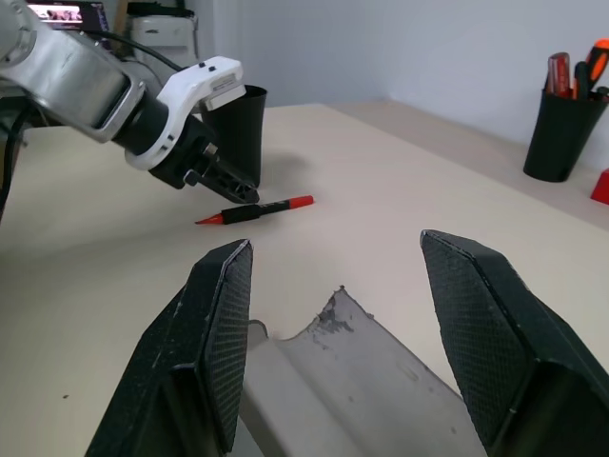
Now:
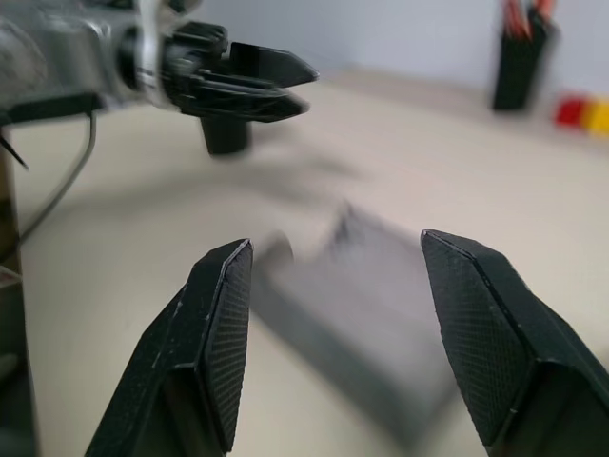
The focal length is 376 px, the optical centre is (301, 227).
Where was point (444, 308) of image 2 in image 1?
on the gripper
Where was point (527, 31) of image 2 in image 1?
[572, 90]
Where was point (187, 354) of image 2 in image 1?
on the gripper
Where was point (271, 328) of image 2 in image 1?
hidden
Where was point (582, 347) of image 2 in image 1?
on the gripper
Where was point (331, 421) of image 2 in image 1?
out of view
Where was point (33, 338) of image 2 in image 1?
out of view
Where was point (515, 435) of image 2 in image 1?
on the gripper
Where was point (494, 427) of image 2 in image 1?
on the gripper
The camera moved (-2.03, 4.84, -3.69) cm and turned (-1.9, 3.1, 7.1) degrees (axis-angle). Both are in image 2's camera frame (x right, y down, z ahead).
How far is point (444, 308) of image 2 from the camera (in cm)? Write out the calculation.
Match in image 1: it moves with the camera, so can't triangulate
Estimated depth ≈ 8.9 cm
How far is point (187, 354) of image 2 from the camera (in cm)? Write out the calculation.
Match in image 1: it moves with the camera, so can't triangulate
Estimated depth ≈ 6.0 cm
